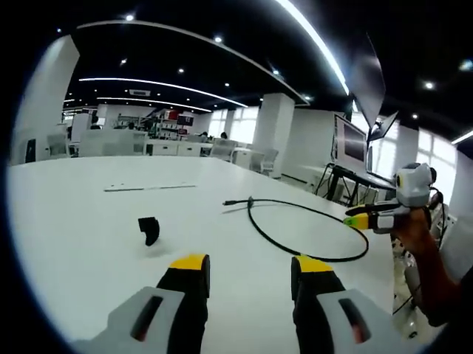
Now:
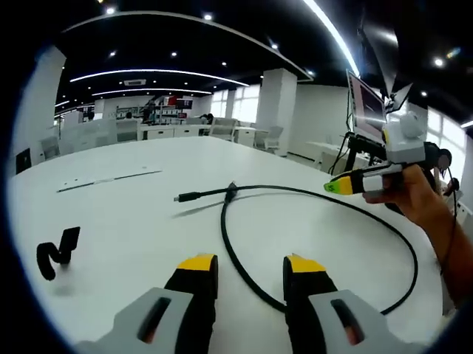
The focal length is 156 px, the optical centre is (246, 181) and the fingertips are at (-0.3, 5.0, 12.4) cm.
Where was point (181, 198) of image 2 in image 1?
[226, 203]
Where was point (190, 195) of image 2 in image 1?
[232, 202]
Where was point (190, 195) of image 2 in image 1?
[232, 201]
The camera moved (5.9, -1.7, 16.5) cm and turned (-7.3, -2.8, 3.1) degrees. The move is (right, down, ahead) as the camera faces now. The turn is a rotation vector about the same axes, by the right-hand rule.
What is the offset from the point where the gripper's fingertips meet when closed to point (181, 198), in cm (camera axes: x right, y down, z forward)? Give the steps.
Same point in image 1: (226, 203)
Lens distortion: too large to triangulate
Depth by eye ≈ 18.6 cm
Right of the camera ≈ -8.3 cm
Down from the camera ≈ 2.1 cm
From the fingertips = (right, down, depth) - fingertips = (-8.3, 2.1, 18.6) - (-0.3, 5.0, 12.4) = (-8.0, -2.9, 6.2) cm
Between the fingers? no
